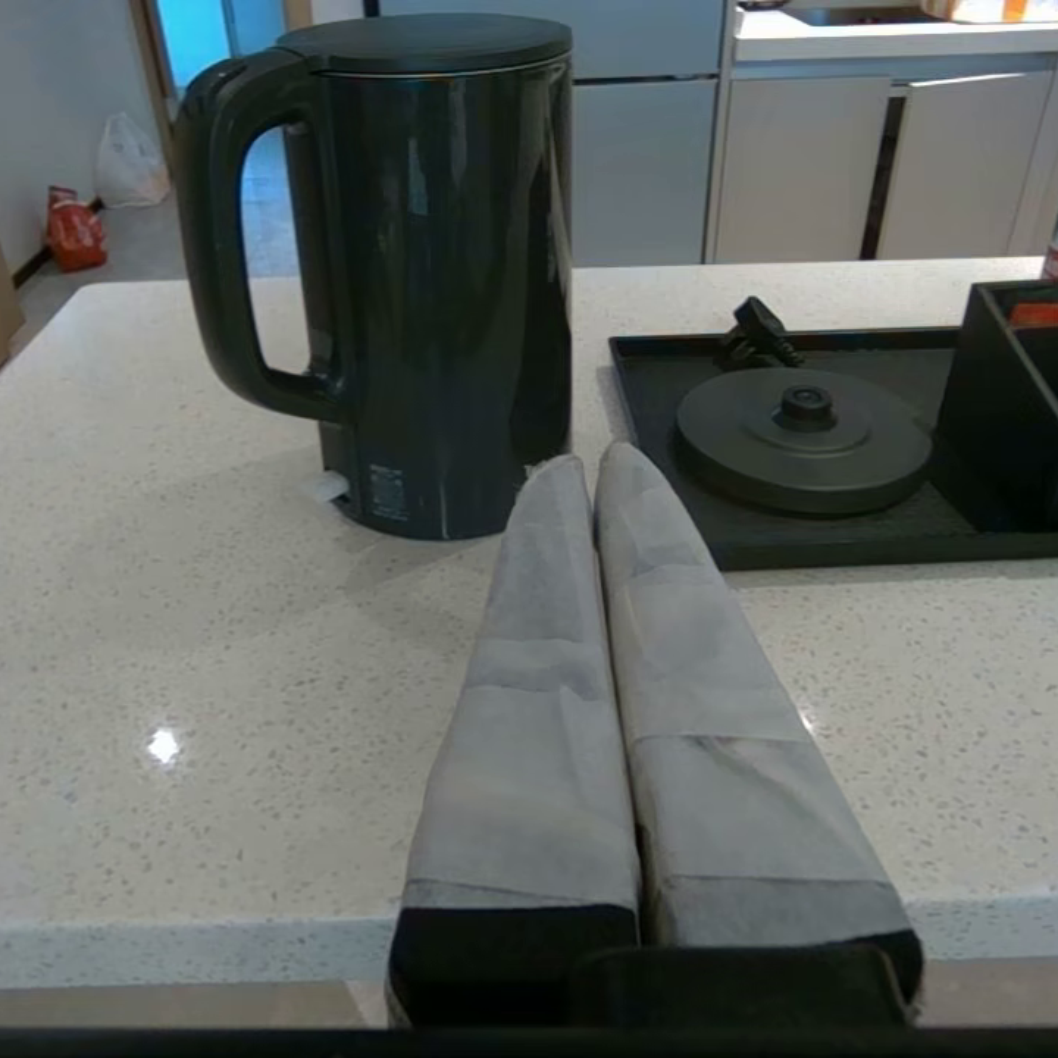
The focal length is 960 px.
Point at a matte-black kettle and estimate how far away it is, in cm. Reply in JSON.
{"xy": [419, 100], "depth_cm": 37.2}
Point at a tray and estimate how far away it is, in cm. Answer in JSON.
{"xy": [954, 523], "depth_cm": 49.0}
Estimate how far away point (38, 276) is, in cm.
328.1
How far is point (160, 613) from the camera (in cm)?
44.9
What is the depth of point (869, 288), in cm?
74.9
